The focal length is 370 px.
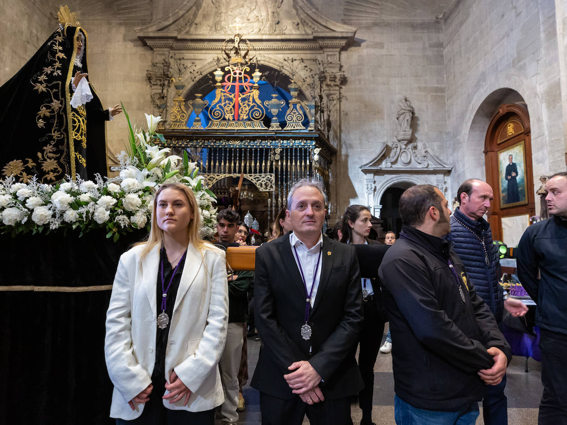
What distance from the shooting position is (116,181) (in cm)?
238

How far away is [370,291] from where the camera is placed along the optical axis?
317 centimetres

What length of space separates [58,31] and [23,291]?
2048 mm

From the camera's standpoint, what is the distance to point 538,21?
23.9 ft

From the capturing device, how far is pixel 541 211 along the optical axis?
5979 mm

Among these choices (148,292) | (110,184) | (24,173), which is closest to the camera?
(148,292)

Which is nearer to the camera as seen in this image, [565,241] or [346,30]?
[565,241]

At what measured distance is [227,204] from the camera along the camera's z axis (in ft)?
24.3

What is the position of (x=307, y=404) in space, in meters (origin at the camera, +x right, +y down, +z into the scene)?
(0.12, 0.92, 1.80)

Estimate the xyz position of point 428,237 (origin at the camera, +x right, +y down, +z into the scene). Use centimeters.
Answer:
(73, 13, 189)

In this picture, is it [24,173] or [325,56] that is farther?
[325,56]

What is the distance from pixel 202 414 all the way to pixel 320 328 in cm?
70

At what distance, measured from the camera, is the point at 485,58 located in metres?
9.10

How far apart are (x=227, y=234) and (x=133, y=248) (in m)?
1.43

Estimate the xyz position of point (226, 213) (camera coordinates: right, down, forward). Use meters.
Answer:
(-0.51, 0.01, 3.33)

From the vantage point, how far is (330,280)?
1.88 meters

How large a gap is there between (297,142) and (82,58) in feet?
20.2

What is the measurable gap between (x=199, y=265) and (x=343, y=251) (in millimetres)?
749

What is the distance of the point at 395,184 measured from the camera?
1101cm

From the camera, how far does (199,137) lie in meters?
8.76

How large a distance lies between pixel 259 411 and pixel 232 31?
37.0 feet

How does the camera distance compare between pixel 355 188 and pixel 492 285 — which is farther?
pixel 355 188

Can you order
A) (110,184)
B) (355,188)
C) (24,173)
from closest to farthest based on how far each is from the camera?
(110,184) < (24,173) < (355,188)
